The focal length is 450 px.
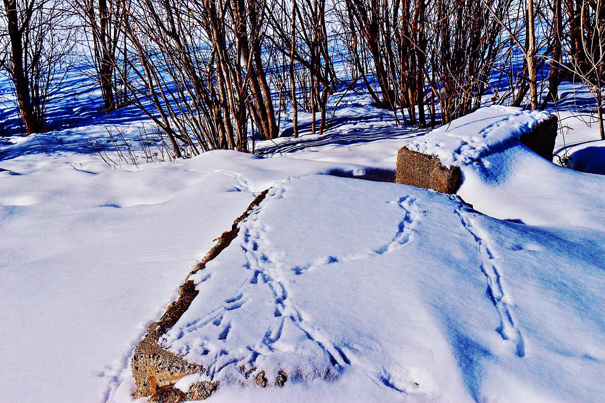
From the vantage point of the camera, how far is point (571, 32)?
10.5 feet

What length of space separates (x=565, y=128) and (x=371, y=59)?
7.25 feet

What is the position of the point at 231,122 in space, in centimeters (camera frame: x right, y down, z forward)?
(-54, -59, 337)

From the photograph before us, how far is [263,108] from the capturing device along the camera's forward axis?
163 inches

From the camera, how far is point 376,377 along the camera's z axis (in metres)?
0.96

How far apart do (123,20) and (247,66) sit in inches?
33.9

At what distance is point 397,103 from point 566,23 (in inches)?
75.4

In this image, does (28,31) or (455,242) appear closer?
(455,242)

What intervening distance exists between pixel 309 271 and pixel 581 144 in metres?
2.32

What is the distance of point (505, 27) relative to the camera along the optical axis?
270 centimetres

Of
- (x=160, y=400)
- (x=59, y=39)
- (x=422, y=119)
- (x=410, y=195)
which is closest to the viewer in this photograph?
(x=160, y=400)

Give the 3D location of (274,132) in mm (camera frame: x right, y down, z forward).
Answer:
(-272, -661, 4270)

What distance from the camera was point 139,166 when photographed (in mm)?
3363

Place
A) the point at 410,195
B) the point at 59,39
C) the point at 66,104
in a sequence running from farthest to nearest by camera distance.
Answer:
the point at 66,104 → the point at 59,39 → the point at 410,195

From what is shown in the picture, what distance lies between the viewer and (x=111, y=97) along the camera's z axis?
21.1ft

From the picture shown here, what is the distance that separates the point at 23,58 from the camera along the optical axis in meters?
5.39

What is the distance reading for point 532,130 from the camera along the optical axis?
7.89 ft

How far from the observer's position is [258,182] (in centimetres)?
238

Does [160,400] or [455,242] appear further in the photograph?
[455,242]

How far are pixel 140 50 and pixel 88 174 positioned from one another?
3.05ft

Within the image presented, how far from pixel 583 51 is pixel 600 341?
137 inches

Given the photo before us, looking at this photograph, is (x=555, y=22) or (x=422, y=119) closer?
(x=555, y=22)

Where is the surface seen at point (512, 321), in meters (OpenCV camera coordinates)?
(0.52, 0.29, 1.10)
